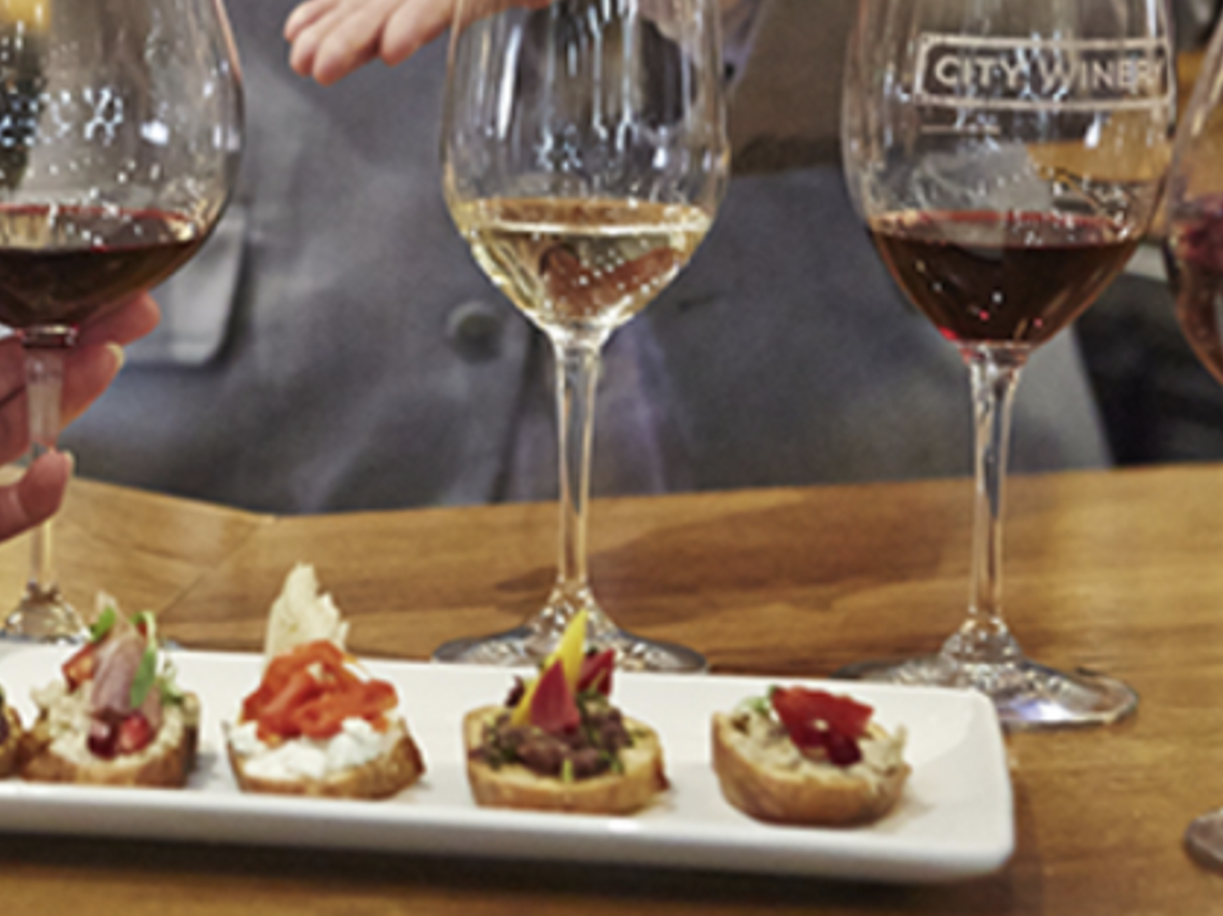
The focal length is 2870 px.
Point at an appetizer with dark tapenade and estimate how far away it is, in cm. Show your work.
Position in the image: (563, 741)
Opposite edges: (463, 736), (659, 741)
Apparent size = √((659 - 463)² + (741 - 736)²) = 196 px
True size ≈ 4.4 cm
Depth = focal length · true size / apparent size = 2870 · 4.4 / 196 = 64.4 cm
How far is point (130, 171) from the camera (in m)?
0.788
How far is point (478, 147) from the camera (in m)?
0.798
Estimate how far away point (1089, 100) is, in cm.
76.8
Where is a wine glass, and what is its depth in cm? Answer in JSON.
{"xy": [1010, 168], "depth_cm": 77.6}
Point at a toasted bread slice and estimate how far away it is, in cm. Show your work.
Position in the image: (563, 791)
Opposite edges: (469, 768), (665, 782)
Apparent size = √((665 - 469)² + (782 - 768)²) = 196 px
True size ≈ 4.4 cm
Depth = focal length · true size / apparent size = 2870 · 4.4 / 196 = 64.4 cm
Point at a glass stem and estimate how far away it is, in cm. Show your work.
Position in the image: (990, 504)
Opposite edges: (981, 662), (996, 349)
Apparent size = √((996 - 981)² + (662 - 349)²) = 313 px
True size ≈ 8.6 cm
Depth = focal length · true size / apparent size = 2870 · 8.6 / 313 = 78.9 cm
